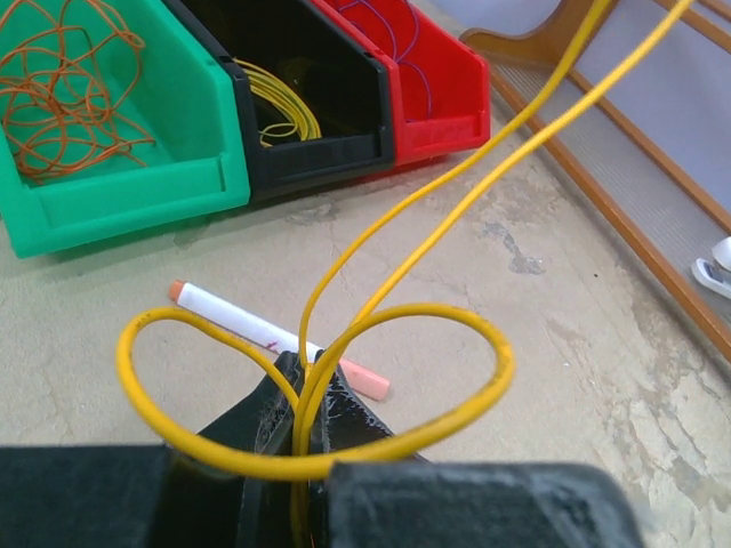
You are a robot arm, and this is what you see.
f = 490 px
[request] How far off is the surface at [271, 151] from whoever took this picture?
[reply] ~28.4 cm.
[request] What's the camera-distance offset of the surface at [546, 56] beyond the surface at [407, 414]?
[reply] ~39.2 cm.
[request] Which is the far one, the surface at [609, 460] or the surface at [334, 404]?
[reply] The surface at [609, 460].
[request] how far between the surface at [369, 115] and the surface at [407, 414]
[reply] ~21.1 cm.
[request] Tell me how far into the scene the surface at [452, 257] sits, measured from the camera.
[reply] ~35.5 cm.
